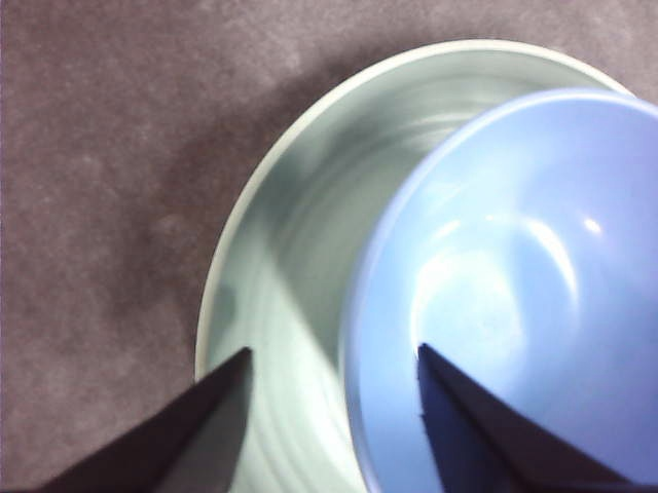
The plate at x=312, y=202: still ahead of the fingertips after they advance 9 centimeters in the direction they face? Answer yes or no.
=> No
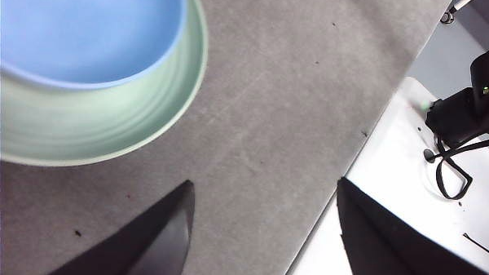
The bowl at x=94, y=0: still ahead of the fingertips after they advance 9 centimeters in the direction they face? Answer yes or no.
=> Yes
